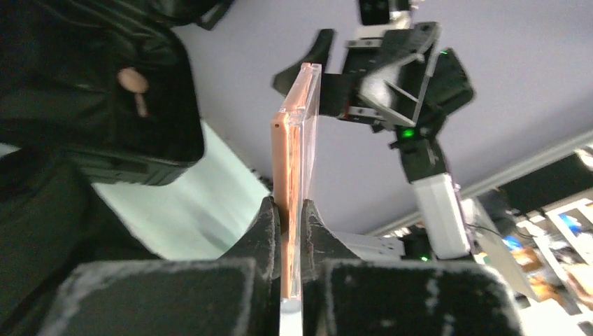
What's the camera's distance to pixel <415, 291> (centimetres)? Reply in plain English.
The camera is separated from pixel <415, 291> by 3.2 cm.

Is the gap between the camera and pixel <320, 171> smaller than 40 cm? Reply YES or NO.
NO

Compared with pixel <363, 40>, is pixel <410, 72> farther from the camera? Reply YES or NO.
NO

